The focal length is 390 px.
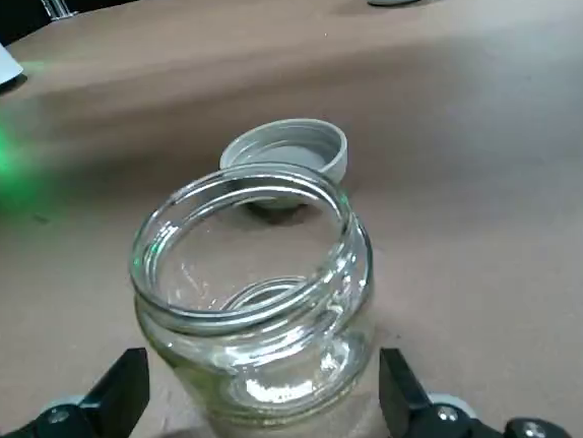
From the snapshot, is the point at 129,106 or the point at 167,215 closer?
the point at 167,215

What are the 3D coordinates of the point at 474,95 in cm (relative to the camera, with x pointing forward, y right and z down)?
(31.6, 14.8, -10.0)

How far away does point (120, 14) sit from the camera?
0.979 metres

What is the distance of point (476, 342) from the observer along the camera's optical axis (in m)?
0.157

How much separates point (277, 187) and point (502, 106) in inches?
8.92

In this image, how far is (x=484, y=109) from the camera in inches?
11.65

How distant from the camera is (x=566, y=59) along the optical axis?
33.5 centimetres

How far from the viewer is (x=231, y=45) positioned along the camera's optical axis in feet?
1.846

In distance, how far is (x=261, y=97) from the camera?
1.286 feet

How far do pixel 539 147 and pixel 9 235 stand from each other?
367 mm

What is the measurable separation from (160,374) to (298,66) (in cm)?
36.9

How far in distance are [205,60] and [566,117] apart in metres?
0.426

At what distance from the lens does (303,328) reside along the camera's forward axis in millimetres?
115

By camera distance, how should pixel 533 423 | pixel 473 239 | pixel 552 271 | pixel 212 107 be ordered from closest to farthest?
pixel 533 423, pixel 552 271, pixel 473 239, pixel 212 107

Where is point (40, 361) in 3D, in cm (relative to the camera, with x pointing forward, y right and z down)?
(18.9, -12.2, 6.9)

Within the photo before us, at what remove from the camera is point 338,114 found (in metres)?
0.333
